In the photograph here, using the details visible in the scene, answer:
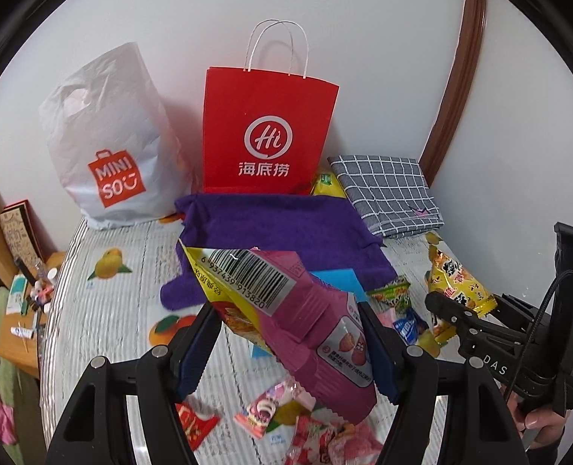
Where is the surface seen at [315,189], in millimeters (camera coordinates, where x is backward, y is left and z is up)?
(-509, -64, 97)

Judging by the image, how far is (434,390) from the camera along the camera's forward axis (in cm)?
4.7

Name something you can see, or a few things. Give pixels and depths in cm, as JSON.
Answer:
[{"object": "small red sachet", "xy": [195, 424], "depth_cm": 15.8}, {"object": "loose sweets", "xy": [320, 435], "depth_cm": 17.0}, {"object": "pink packet", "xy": [313, 323], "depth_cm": 8.2}]

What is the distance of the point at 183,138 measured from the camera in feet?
1.41

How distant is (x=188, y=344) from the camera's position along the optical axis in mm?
73

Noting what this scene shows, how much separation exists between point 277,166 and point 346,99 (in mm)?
264

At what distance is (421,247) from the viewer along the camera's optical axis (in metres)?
0.49

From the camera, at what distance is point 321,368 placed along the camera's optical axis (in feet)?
0.25

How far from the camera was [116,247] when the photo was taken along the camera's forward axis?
1.062 ft

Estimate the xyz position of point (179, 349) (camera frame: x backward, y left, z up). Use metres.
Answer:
(-0.070, 0.039, -0.042)

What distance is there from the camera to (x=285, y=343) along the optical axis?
0.08 metres

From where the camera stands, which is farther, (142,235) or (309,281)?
(142,235)

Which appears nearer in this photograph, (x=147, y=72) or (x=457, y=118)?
(x=147, y=72)

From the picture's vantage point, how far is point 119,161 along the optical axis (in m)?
0.28

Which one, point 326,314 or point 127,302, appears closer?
point 326,314

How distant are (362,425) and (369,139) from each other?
631mm

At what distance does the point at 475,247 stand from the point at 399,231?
0.35 metres

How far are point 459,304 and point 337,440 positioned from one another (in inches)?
7.39
